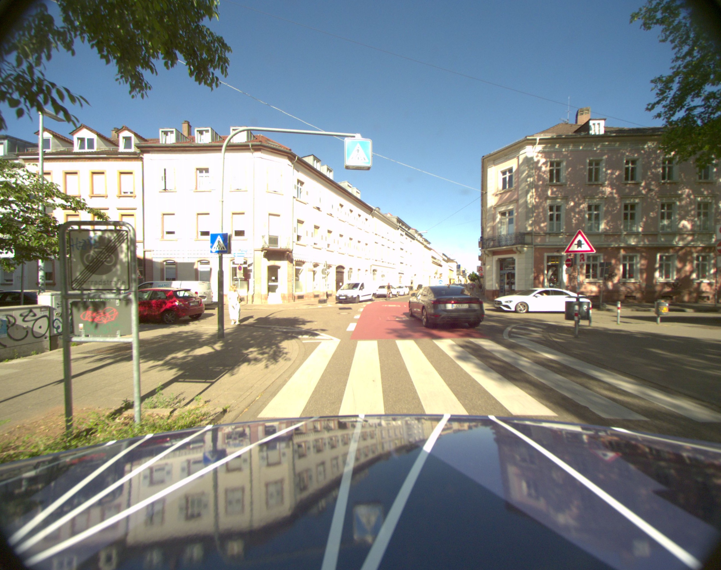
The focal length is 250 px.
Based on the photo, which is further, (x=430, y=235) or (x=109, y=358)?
(x=430, y=235)

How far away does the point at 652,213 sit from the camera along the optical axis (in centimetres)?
1832

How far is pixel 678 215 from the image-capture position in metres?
18.3

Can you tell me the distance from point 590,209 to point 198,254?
3150cm

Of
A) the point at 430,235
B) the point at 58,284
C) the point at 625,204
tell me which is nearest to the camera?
the point at 58,284

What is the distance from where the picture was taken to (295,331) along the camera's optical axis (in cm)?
930

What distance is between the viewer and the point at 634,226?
18583 millimetres

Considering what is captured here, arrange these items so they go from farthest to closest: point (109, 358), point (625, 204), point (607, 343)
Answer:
point (625, 204), point (607, 343), point (109, 358)

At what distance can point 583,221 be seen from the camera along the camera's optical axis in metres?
18.5

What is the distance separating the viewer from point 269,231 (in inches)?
785

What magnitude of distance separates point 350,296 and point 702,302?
2577cm

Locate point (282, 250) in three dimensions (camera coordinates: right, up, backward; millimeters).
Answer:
(-6030, 2811, -19308)

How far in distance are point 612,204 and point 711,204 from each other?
694 cm

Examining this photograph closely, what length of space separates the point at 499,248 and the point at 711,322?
36.7ft

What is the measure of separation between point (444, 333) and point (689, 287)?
2294cm

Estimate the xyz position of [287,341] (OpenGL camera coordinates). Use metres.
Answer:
(-2.29, -1.64, -7.77)

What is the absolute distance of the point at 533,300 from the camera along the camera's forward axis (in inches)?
538

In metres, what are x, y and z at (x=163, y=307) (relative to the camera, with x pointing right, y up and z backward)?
(-8.07, -0.79, -10.31)

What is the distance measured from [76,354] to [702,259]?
33950mm

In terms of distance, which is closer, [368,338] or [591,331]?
[368,338]

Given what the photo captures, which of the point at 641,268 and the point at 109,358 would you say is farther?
the point at 641,268

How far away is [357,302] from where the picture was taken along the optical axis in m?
20.5

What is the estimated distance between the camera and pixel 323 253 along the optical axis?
25348 mm
